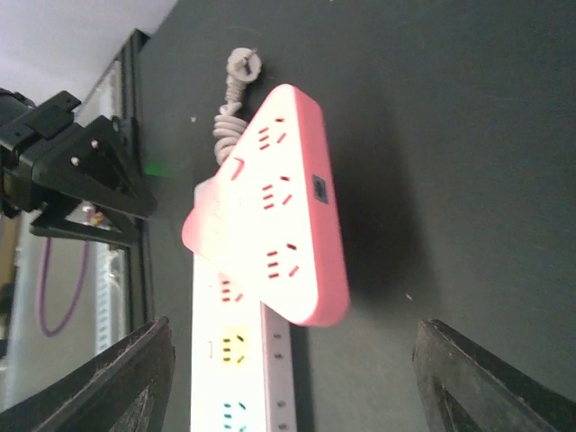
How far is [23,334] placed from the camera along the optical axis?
24.92 inches

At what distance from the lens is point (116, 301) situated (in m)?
0.42

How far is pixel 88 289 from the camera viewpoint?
488 millimetres

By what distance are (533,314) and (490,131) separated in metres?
0.10

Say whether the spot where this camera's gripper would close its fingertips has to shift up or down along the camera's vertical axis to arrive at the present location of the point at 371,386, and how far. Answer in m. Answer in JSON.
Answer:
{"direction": "down", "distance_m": 0.066}

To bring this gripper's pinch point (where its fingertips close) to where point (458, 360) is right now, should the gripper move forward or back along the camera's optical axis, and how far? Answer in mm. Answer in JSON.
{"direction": "back", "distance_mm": 25}

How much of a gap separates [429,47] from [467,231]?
0.415ft

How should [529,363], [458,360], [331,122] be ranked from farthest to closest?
[331,122], [529,363], [458,360]

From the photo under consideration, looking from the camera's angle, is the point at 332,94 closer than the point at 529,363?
No

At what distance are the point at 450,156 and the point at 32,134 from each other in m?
0.26

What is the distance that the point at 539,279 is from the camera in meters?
0.16

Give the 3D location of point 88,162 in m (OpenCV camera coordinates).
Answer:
(-0.140, -0.039, 0.250)

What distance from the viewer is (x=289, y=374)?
23.8 centimetres

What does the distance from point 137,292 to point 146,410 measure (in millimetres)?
349

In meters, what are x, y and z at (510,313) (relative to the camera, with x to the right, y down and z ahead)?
(0.110, 0.047, 0.169)

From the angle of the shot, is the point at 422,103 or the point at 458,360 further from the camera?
the point at 422,103

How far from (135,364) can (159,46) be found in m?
0.57

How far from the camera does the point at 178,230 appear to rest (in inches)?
14.84

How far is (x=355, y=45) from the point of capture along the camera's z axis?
10.76 inches

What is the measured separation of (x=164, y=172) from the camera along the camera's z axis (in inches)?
16.88

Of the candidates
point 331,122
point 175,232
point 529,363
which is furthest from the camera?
point 175,232

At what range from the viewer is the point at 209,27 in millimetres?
439

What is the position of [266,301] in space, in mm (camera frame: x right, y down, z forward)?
(-10, 46, 194)

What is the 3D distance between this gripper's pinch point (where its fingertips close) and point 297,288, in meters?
0.09

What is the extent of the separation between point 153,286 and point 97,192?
170 mm

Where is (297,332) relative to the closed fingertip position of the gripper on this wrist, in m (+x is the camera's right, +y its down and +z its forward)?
(0.006, 0.048, 0.152)

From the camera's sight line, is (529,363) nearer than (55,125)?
Yes
